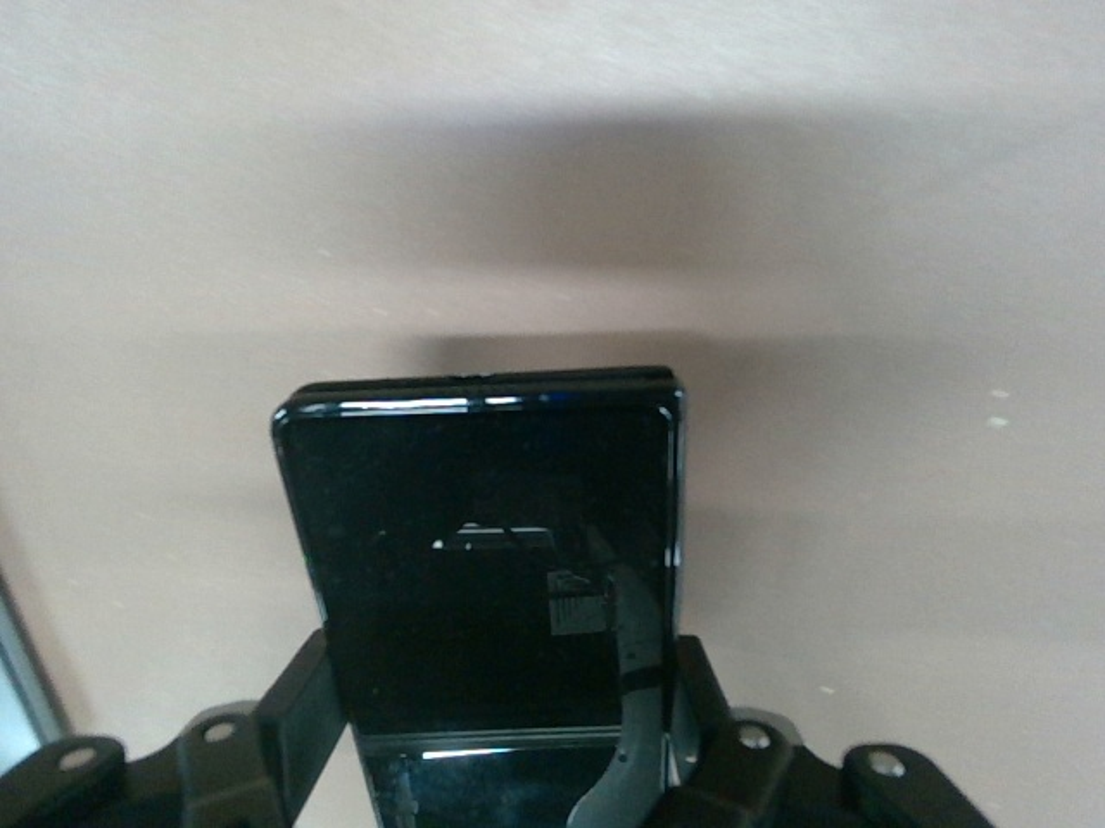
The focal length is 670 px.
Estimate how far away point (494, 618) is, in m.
0.134
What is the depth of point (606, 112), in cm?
13.7
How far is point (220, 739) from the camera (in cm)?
10.9
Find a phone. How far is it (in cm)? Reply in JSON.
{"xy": [489, 521], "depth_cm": 12.4}
